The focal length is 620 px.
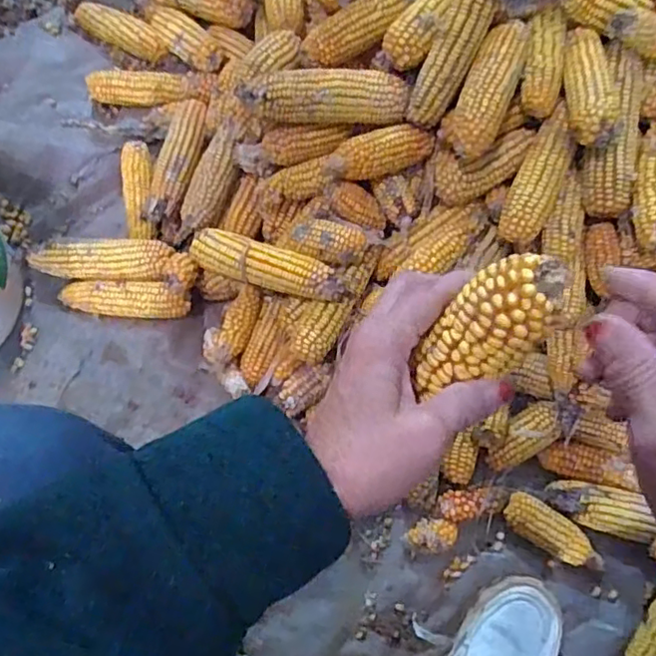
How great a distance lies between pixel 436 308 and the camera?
0.973ft

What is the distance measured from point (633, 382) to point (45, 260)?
66.9cm

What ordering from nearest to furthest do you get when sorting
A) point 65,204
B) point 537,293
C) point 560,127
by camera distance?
point 537,293, point 560,127, point 65,204

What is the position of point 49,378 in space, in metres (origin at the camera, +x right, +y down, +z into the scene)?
(-0.327, 0.059, 0.729)

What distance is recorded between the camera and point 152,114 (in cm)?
81.7

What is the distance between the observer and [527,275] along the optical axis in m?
0.267

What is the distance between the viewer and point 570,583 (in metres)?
0.677

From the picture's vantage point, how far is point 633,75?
614 millimetres

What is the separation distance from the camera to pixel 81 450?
30.0 centimetres

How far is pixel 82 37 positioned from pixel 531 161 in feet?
2.104

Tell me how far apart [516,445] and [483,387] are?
1.478 feet

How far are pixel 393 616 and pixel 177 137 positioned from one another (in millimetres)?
611

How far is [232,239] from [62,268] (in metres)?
0.208

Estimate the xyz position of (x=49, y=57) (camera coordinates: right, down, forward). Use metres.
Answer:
(-0.373, -0.363, 0.833)

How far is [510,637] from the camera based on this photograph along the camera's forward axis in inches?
24.62

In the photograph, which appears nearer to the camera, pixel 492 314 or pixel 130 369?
pixel 492 314

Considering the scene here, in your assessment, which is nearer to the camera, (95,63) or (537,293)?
(537,293)

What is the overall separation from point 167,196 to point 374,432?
1.847 feet

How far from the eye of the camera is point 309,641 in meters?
0.657

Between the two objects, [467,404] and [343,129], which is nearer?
[467,404]

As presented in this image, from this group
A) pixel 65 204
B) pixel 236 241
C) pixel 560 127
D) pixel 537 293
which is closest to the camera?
pixel 537 293

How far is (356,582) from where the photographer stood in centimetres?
69.2

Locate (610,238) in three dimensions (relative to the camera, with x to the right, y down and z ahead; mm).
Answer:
(295, -93, 648)
